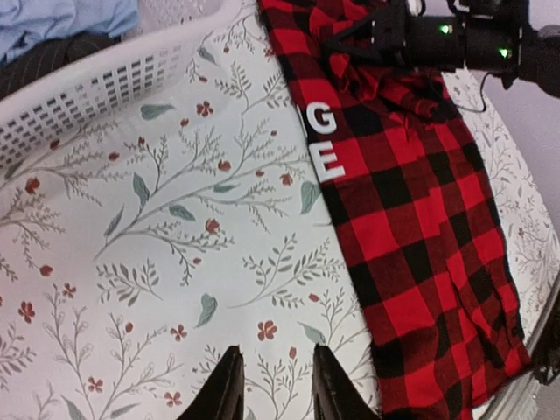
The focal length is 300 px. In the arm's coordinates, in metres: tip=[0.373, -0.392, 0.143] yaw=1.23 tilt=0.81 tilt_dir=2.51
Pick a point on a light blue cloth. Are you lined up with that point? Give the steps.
Light blue cloth: pixel (47, 22)
Where the gripper would land if lowered straight down: (227, 326)
Error right in the image ≈ -0.175 m
Error up in the image ≈ 0.206 m
Image right, in the arm's axes = (cos(yaw), sin(yaw)) = (cos(1.23), sin(1.23)) = (0.334, 0.942)
Image up, in the arm's axes = (-sin(yaw), cos(yaw)) = (-0.942, 0.334)
Move = error right * image right + error up * image up = -0.175 * (0.334, 0.942) + 0.206 * (-0.942, 0.334) = (-0.253, -0.096) m
Target = tip + move = (0.373, -0.392) + (-0.253, -0.096) = (0.120, -0.488) m
Distance to move = sqrt((-0.253)^2 + (-0.096)^2) = 0.271 m
Lined up (within 0.02 m)? 0.271 >= 0.02, so no
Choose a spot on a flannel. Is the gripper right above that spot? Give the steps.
Flannel: pixel (407, 192)
Where the gripper would land if lowered straight down: (227, 326)
Error right in the image ≈ 0.167 m
Error up in the image ≈ 0.121 m
Image right, in the arm's axes = (cos(yaw), sin(yaw)) = (cos(1.23), sin(1.23)) = (0.334, 0.942)
Image up, in the arm's axes = (-sin(yaw), cos(yaw)) = (-0.942, 0.334)
Move = error right * image right + error up * image up = 0.167 * (0.334, 0.942) + 0.121 * (-0.942, 0.334) = (-0.058, 0.198) m
Target = tip + move = (0.373, -0.392) + (-0.058, 0.198) = (0.315, -0.194) m
Distance to move = sqrt((-0.058)^2 + 0.198^2) = 0.206 m
Lined up (within 0.02 m)? 0.206 >= 0.02, so no
